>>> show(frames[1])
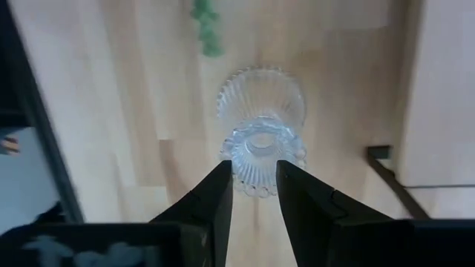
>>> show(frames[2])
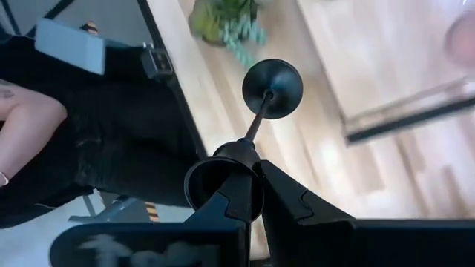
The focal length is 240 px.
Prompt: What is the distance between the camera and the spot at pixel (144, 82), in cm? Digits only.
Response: 77.6

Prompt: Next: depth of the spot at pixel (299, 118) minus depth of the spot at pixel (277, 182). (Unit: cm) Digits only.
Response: 32.1

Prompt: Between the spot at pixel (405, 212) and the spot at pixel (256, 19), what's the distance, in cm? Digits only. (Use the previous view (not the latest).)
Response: 20.5

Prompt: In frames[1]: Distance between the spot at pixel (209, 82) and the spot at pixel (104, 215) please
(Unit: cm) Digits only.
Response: 17.6

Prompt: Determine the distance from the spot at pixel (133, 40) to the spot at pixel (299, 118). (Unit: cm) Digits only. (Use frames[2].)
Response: 142.9

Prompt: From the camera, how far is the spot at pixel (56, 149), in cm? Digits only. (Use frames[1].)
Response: 22.2

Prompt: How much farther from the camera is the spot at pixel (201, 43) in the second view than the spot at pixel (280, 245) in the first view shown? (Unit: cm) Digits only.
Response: 21.0

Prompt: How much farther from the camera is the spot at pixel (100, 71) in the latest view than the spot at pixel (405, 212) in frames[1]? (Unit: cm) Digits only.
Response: 41.1

